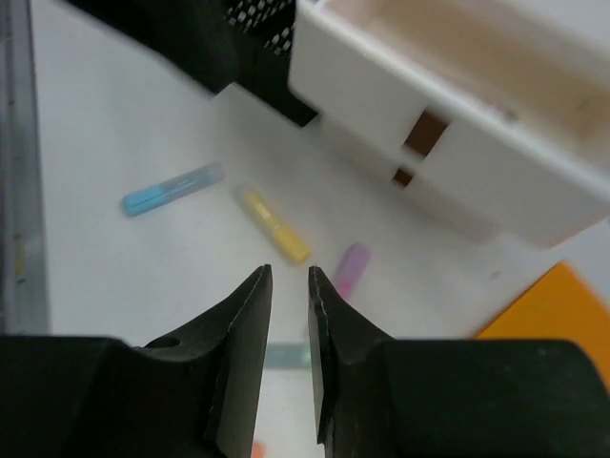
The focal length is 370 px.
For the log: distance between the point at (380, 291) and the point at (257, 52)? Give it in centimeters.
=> 32.5
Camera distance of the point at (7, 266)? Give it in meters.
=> 0.371
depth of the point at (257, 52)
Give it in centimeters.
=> 46.2
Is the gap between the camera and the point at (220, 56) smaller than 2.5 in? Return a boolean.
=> False
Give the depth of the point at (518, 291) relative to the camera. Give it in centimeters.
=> 43.3
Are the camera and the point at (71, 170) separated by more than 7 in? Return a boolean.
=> True
